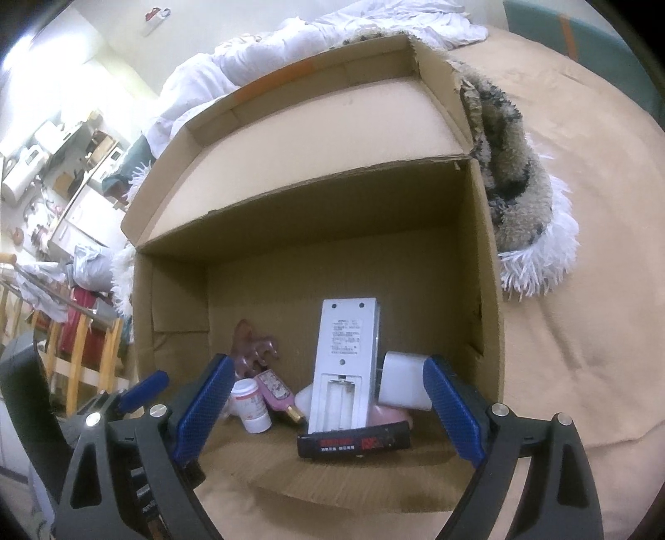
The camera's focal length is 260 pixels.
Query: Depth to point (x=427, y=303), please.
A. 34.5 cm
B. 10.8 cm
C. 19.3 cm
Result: C
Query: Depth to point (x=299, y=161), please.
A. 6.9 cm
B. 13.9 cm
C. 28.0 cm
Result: B
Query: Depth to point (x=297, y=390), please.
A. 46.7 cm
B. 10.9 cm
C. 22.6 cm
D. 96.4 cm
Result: C
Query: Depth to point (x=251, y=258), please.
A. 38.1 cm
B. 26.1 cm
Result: B
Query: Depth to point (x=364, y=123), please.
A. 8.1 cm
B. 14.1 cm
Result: B
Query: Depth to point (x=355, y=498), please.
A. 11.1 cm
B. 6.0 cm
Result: A
